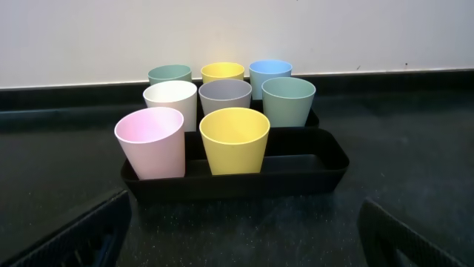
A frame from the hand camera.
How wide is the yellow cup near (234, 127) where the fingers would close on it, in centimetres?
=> 6.5 centimetres
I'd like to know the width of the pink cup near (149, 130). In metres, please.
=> 0.067 metres
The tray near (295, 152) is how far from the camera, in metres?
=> 0.347 metres
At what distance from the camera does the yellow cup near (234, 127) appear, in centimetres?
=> 29.3 centimetres
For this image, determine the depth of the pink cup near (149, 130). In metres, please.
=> 0.300 metres
